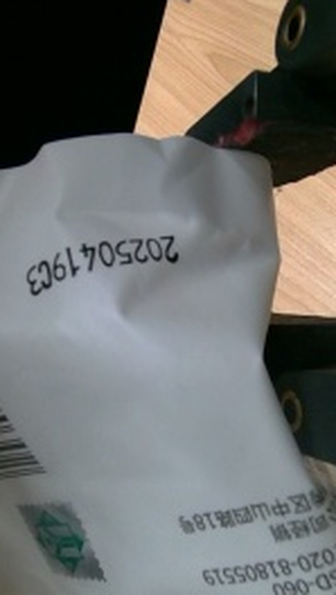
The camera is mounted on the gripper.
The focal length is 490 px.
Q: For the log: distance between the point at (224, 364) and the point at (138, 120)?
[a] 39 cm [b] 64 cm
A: a
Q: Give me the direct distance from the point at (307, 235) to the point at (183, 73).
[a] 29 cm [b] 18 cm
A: b
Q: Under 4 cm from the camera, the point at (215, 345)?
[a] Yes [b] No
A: b
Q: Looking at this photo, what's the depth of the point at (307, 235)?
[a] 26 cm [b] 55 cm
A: a
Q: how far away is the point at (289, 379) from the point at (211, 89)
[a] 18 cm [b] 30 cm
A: b
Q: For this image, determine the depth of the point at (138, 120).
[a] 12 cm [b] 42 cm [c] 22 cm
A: b
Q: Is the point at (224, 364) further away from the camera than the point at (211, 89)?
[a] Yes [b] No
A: b
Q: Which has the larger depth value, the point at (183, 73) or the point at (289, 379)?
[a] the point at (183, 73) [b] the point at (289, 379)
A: a
